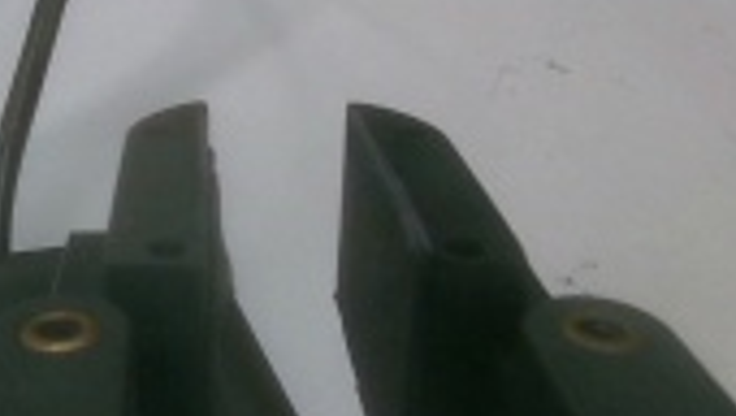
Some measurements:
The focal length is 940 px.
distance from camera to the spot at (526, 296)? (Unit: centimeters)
8.2 centimeters
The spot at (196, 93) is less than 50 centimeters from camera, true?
Yes
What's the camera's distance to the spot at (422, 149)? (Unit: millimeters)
97 millimeters
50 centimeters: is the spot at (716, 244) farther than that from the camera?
No
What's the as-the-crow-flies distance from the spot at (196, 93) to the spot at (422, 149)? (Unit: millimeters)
203 millimeters
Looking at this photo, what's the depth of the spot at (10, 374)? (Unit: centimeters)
6.5 centimeters
